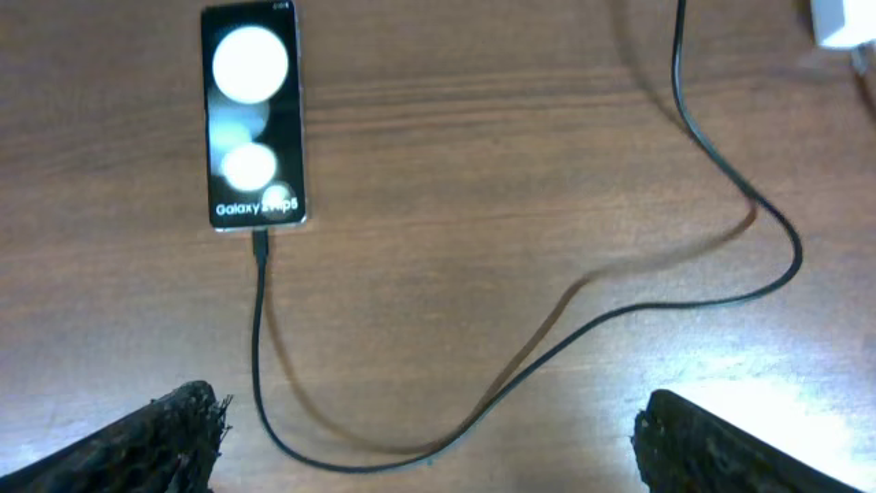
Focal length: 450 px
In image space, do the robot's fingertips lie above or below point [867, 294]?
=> The robot's fingertips appear below point [867, 294] in the photo.
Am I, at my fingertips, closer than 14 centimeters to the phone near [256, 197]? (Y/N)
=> N
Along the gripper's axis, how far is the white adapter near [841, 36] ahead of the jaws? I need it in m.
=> 0.255 meters forward.
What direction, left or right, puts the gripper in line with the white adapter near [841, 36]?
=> Easy: right.
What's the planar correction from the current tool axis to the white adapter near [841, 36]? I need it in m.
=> Move 0.269 meters right and 0.076 meters up.
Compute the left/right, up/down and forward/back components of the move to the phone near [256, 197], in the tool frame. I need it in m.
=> Shift 0.129 meters left, 0.030 meters down and 0.230 meters forward.
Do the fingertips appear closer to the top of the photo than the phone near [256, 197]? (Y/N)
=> N.
